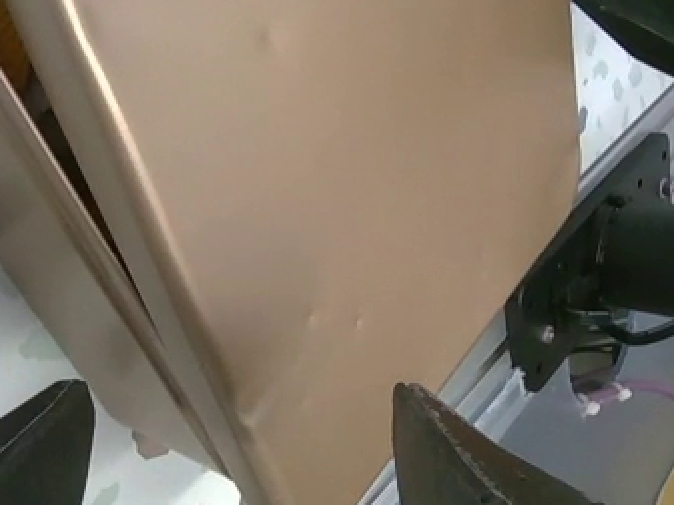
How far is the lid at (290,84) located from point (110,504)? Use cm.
about 14.4 centimeters
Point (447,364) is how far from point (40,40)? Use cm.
about 15.4 centimeters
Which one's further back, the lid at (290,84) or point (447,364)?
point (447,364)
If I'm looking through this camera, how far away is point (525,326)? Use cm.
about 40.2 centimeters
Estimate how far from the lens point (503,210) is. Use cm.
about 24.7 centimeters
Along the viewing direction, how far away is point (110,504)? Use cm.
about 23.0 centimeters
